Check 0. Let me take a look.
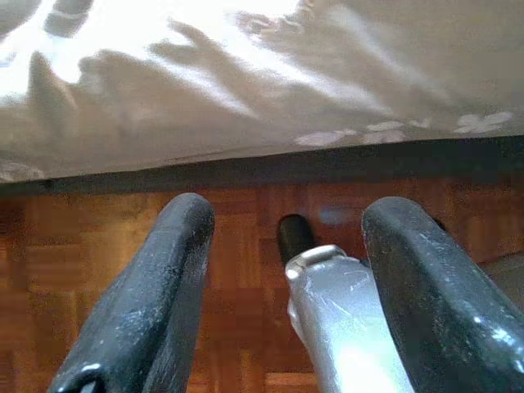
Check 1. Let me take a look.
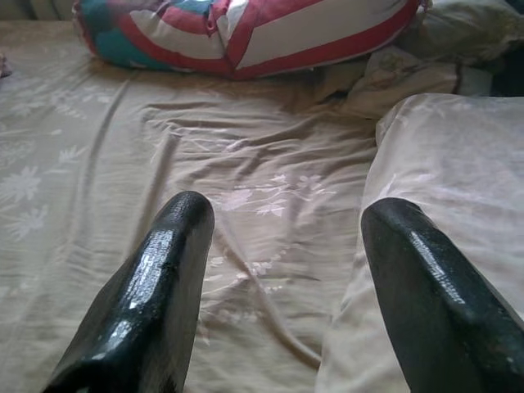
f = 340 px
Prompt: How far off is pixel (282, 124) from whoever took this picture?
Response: Approximately 0.697 m.

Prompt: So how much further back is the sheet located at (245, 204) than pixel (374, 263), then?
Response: Approximately 0.441 m.

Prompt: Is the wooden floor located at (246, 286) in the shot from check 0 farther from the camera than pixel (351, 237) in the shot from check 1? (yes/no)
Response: Yes.

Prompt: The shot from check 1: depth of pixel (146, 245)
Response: Approximately 0.069 m.

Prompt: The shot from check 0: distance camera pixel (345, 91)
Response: Approximately 0.237 m.

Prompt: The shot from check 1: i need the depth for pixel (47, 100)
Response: Approximately 0.799 m.

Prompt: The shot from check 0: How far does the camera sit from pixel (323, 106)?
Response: Approximately 0.244 m.

